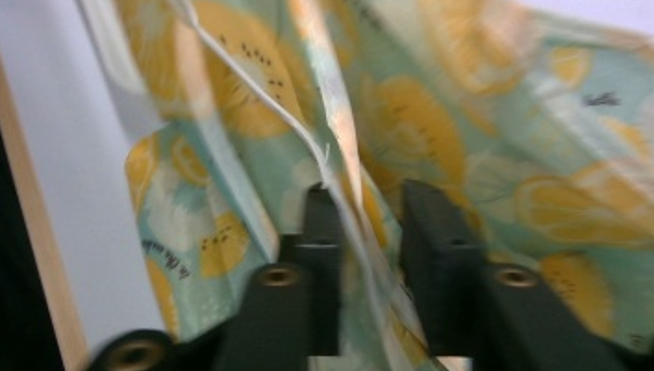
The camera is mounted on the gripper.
Euclidean distance pixel 567,13 to pixel 632,8 (centimeters): 6.0
pixel 115,17 depth (centimeters): 26.8
viewer distance to pixel 567,13 (centimeters): 30.8
camera-to-pixel 54,368 distance (centimeters): 26.7
Euclidean pixel 115,17–pixel 84,169 (centimeters): 11.0
pixel 632,8 z-depth (centimeters): 31.7
